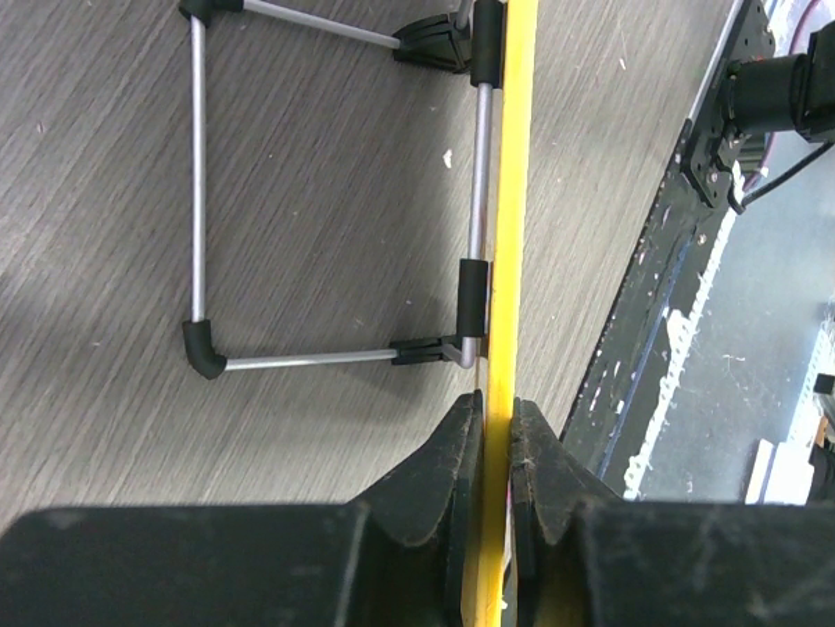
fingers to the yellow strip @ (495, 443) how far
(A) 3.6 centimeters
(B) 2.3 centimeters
(B)

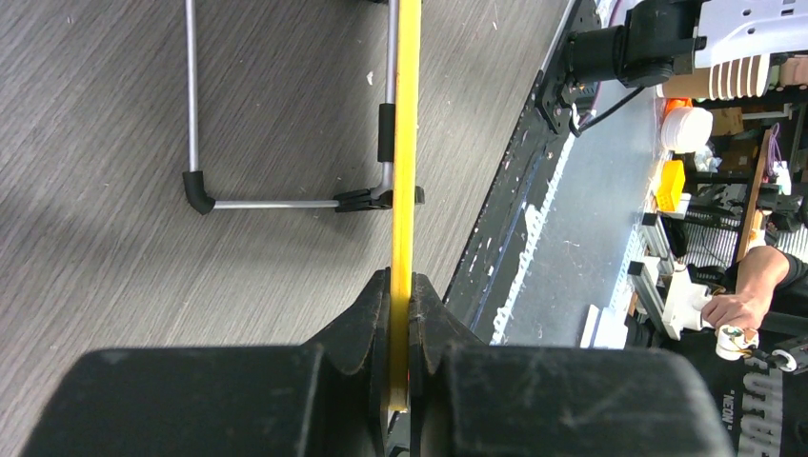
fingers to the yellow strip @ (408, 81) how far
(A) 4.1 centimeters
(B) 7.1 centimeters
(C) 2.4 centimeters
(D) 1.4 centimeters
(B)

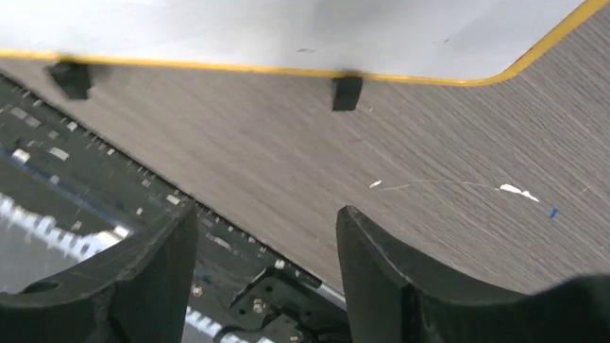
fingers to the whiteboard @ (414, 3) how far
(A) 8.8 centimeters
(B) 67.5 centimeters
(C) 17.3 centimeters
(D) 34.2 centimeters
(A)

